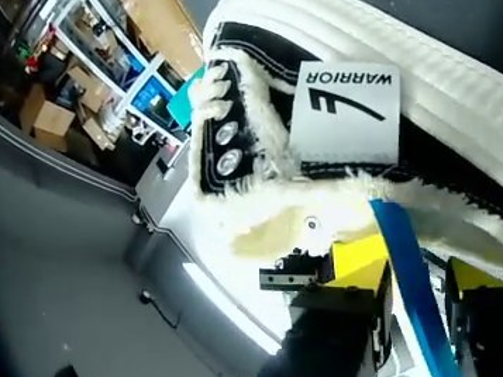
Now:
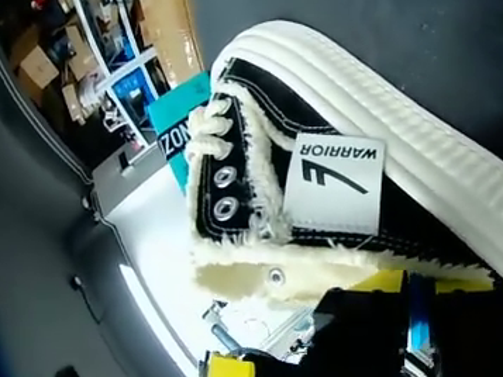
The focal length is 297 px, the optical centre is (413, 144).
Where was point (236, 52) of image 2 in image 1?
[222, 16]
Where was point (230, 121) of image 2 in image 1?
[228, 82]
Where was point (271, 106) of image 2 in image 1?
[269, 61]
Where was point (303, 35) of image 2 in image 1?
out of view
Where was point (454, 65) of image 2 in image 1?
out of view
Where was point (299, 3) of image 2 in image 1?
out of view
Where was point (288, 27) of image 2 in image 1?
out of view
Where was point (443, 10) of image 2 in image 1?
out of view
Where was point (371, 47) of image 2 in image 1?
out of view
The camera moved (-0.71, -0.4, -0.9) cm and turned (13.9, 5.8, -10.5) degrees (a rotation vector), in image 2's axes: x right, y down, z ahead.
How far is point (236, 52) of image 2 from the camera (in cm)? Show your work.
In image 1: (222, 16)
Lens distortion: too large to triangulate
Depth ≈ 14.2 cm
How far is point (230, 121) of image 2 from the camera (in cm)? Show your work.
In image 1: (228, 82)
Lens distortion: too large to triangulate
Depth ≈ 13.0 cm
